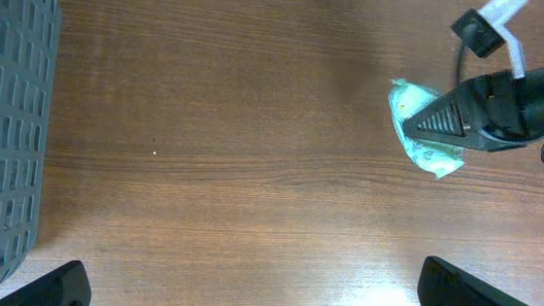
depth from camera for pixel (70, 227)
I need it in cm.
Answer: Roughly 38.6 cm.
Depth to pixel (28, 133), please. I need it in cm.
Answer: Close to 32.8 cm.
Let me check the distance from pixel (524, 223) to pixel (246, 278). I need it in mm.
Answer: Roughly 410 mm in a straight line.
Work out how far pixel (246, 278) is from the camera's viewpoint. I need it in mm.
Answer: 419 mm or so.
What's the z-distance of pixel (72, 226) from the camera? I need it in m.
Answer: Its depth is about 0.387 m.
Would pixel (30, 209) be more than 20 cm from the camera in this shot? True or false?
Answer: true
